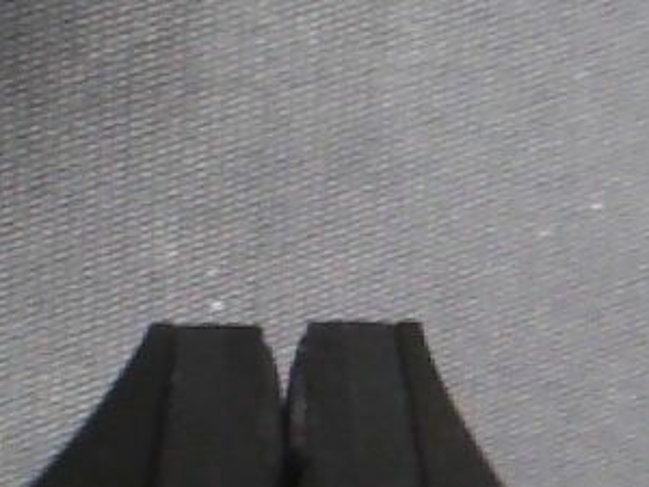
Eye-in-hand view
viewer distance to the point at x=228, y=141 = 19.7 centimetres
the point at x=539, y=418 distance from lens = 22.1 centimetres
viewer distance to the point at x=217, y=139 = 19.7 centimetres
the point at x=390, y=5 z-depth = 19.5 centimetres
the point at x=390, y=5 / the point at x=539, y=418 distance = 8.7 centimetres
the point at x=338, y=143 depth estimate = 20.0 centimetres
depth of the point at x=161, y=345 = 10.6 centimetres
